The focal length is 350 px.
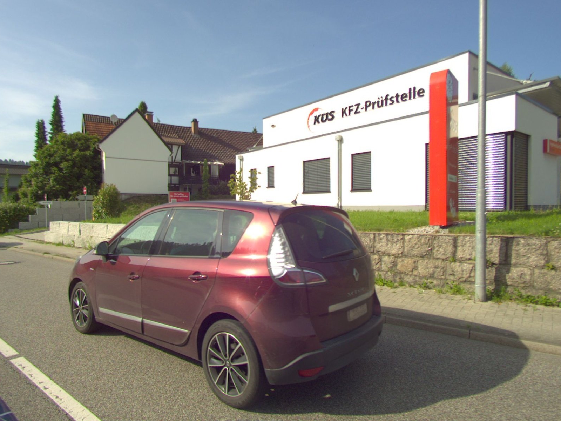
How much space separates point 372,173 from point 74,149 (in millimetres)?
27536

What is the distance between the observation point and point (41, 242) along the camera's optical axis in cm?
1942

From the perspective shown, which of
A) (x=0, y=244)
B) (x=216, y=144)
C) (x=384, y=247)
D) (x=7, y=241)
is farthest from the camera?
(x=216, y=144)

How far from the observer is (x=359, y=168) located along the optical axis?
45.8ft

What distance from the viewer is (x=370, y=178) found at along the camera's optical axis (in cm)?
1347

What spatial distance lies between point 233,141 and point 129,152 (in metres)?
15.9

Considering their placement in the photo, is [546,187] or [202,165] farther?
[202,165]

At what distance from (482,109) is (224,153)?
3766cm

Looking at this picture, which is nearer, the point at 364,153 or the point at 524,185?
the point at 524,185

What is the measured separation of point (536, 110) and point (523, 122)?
1.23m

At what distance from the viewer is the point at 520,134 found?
10585mm

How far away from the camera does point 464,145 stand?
11.1m

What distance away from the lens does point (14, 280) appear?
8098 millimetres

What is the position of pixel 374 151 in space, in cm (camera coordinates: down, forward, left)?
(-216, 1336, -349)

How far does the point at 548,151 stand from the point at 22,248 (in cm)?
2196

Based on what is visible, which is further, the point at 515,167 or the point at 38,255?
the point at 38,255

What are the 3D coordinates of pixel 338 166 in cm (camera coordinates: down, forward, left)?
(-175, 1460, -236)

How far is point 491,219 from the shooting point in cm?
828

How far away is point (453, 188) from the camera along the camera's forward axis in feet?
37.2

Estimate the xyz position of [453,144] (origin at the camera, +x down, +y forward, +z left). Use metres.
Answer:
(-1.99, 11.29, -5.32)

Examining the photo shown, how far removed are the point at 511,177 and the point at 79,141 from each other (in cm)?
3148

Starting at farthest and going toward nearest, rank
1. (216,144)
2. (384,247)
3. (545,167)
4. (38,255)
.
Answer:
(216,144), (38,255), (545,167), (384,247)

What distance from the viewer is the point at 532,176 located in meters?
11.0
